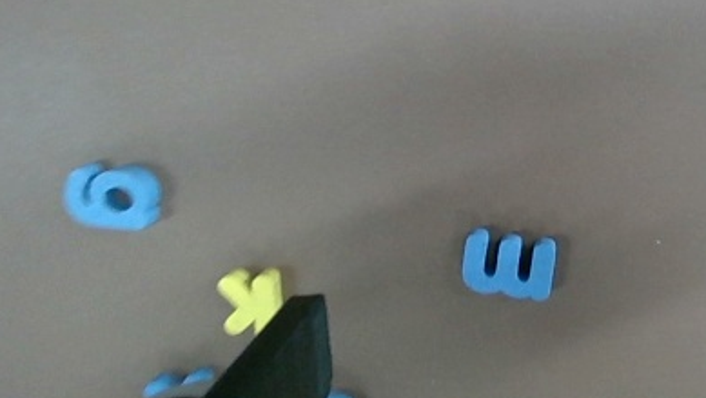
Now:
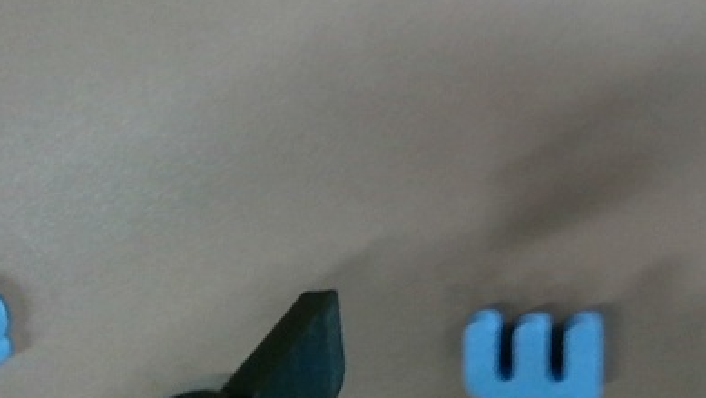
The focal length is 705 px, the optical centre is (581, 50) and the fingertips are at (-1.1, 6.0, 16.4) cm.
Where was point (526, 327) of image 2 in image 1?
[507, 242]
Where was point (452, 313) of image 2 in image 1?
[457, 228]
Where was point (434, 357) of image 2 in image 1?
[443, 255]
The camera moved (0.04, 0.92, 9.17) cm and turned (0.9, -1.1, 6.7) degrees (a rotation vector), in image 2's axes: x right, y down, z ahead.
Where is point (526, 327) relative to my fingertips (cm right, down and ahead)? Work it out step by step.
Same point in image 1: (507, 242)
Lens distortion: small
Corrected for the turn = (507, 242) rotated by (-0.9, 1.1, -6.7) degrees = (544, 260)
Disparity in y = 260 - 327 = -67 px
Pixels from centre = 260 - 50 = 210 px
Depth = (focal length × move down - pixels from centre × move ahead) / disparity = (705 × 0.92 - 210 × 9.17) / (-67) = (648.6 - 1925.7) / (-67) = -1277.1 / (-67) = 19.1 cm
Right of the camera = (x - centre x) × depth / focal length = (526 - 581) × 19.1 / 705 = -1.5 cm
Down from the camera = (y - centre y) × depth / focal length = (327 - 50) × 19.1 / 705 = 7.5 cm
From the fingertips = (right, down, depth) - fingertips = (-1.5, 7.5, 19.1) - (-1.1, 6.0, 16.4) = (-0.4, 1.5, 2.7) cm
Between the fingers? no
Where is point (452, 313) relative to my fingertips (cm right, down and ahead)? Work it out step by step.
Same point in image 1: (457, 228)
Lens distortion: small
Corrected for the turn = (457, 228) rotated by (-0.9, 1.1, -6.7) degrees = (493, 252)
Disparity in y = 252 - 313 = -61 px
Pixels from centre = 252 - 50 = 202 px
Depth = (focal length × move down - pixels from centre × move ahead) / disparity = (705 × 0.92 - 202 × 9.17) / (-61) = (648.6 - 1852.34) / (-61) = -1203.74 / (-61) = 19.7 cm
Right of the camera = (x - centre x) × depth / focal length = (452 - 581) × 19.7 / 705 = -3.6 cm
Down from the camera = (y - centre y) × depth / focal length = (313 - 50) × 19.7 / 705 = 7.3 cm
From the fingertips = (right, down, depth) - fingertips = (-3.6, 7.3, 19.7) - (-1.1, 6.0, 16.4) = (-2.5, 1.3, 3.3) cm
Between the fingers? no
